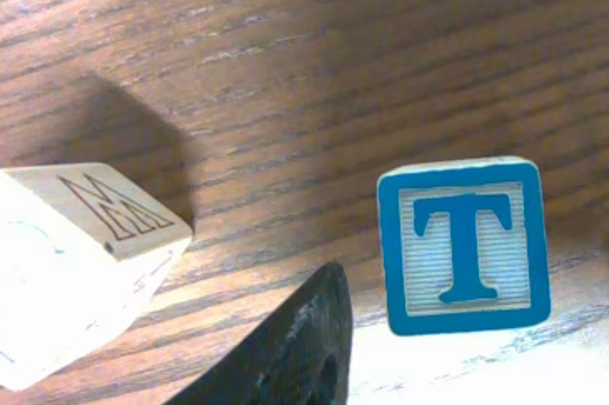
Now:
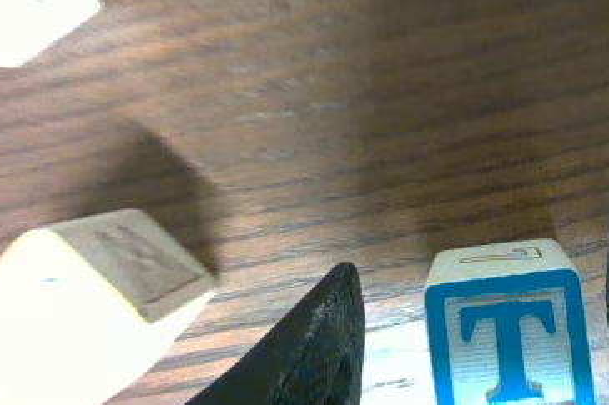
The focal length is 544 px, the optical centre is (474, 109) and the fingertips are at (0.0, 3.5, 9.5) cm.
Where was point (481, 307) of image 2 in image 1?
[435, 199]
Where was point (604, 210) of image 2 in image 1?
[583, 118]
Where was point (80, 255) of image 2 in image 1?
[38, 195]
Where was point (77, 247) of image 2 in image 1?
[35, 188]
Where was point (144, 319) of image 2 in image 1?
[114, 255]
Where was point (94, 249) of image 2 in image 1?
[54, 190]
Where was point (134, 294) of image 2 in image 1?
[100, 231]
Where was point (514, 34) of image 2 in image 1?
out of view
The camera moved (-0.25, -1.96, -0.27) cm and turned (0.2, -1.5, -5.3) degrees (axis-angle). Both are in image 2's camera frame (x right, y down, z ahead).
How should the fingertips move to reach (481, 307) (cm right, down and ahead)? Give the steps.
In image 1: (435, 199)
Lens distortion: small
With the camera's turn undone = (435, 199) rotated by (-0.2, 1.5, 5.3) degrees = (441, 197)
Shift in y = 197 − 307 = -110 px
Pixels from centre = 197 − 109 = 88 px
Depth = (focal length × move down − pixels from centre × move ahead) ÷ shift = (544 × (-1.96) − 88 × (-0.27)) ÷ (-110) = (-1066.24 − (-23.76)) ÷ (-110) = -1042.48 ÷ (-110) = 9.5 cm
Right of the camera = (x − centre x) × depth ÷ focal length = (481 − 474) × 9.5 ÷ 544 = 0.1 cm
Down from the camera = (y − centre y) × depth ÷ focal length = (307 − 109) × 9.5 ÷ 544 = 3.5 cm
Offset = (right, down, depth) − fingertips = (0.1, 3.5, 9.5) − (0.0, 3.5, 9.5) = (0.1, 0.0, 0.0) cm
Between the fingers? yes
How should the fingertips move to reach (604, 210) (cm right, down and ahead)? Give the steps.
In image 1: (583, 118)
Lens distortion: small
With the camera's turn undone = (583, 118) rotated by (-0.2, 1.5, 5.3) degrees = (596, 131)
Shift in y = 131 − 210 = -79 px
Pixels from centre = 131 − 109 = 22 px
Depth = (focal length × move down − pixels from centre × move ahead) ÷ shift = (544 × (-1.96) − 22 × (-0.27)) ÷ (-79) = (-1066.24 − (-5.94)) ÷ (-79) = -1060.3 ÷ (-79) = 13.4 cm
Right of the camera = (x − centre x) × depth ÷ focal length = (604 − 474) × 13.4 ÷ 544 = 3.2 cm
Down from the camera = (y − centre y) × depth ÷ focal length = (210 − 109) × 13.4 ÷ 544 = 2.5 cm
Offset = (right, down, depth) − fingertips = (3.2, 2.5, 13.4) − (0.0, 3.5, 9.5) = (3.2, -1.0, 3.9) cm
Between the fingers? no
